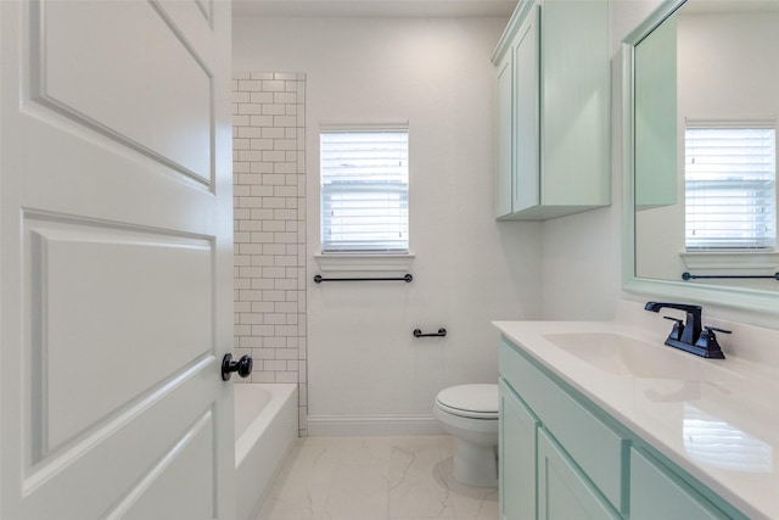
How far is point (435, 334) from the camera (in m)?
2.44
